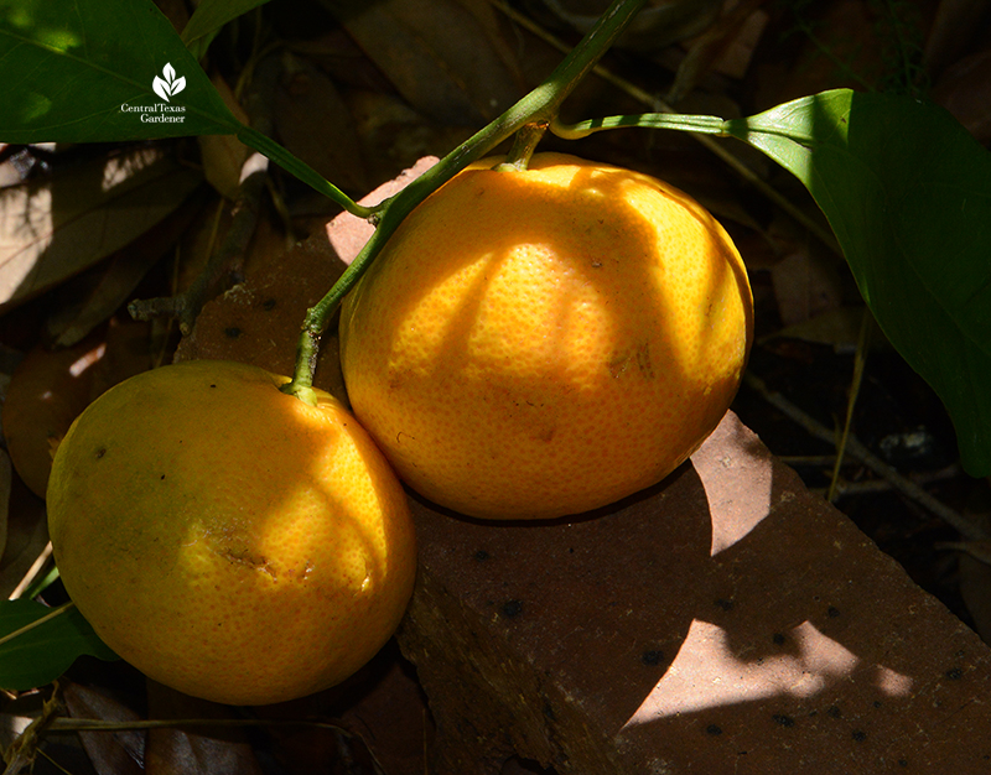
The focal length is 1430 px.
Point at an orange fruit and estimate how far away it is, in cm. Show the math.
Pixel: (548, 336)
Edges: (351, 402), (745, 272)
Span in the image = sqrt((745 - 351)^2 + (402 - 272)^2) = 415 px
Actual span ≈ 6.5 cm
Depth = focal length * actual span / span in the image = 1430 * 6.5 / 415 = 22.4 cm
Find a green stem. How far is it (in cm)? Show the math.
Pixel: (643, 123)
Edges: (550, 126), (726, 123)
Span in the image = sqrt((726 - 550)^2 + (126 - 123)^2) = 176 px
Actual span ≈ 2.9 cm
Depth = focal length * actual span / span in the image = 1430 * 2.9 / 176 = 23.6 cm
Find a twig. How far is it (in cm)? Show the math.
Pixel: (870, 461)
Edges: (743, 376), (986, 540)
Span in the image = sqrt((986 - 743)^2 + (540 - 376)^2) = 293 px
Actual span ≈ 6.5 cm
Depth = focal length * actual span / span in the image = 1430 * 6.5 / 293 = 31.7 cm
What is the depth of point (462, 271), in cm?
22.3
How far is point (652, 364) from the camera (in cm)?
22.2
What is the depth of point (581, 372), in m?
0.22
